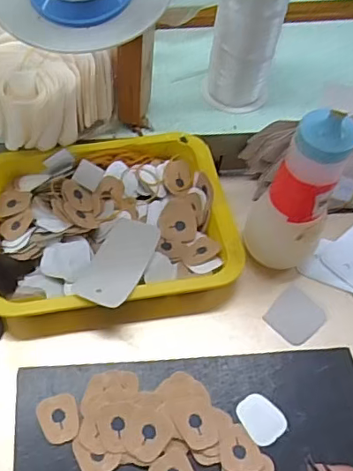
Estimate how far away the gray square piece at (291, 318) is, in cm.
50.8
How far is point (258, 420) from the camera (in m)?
0.43
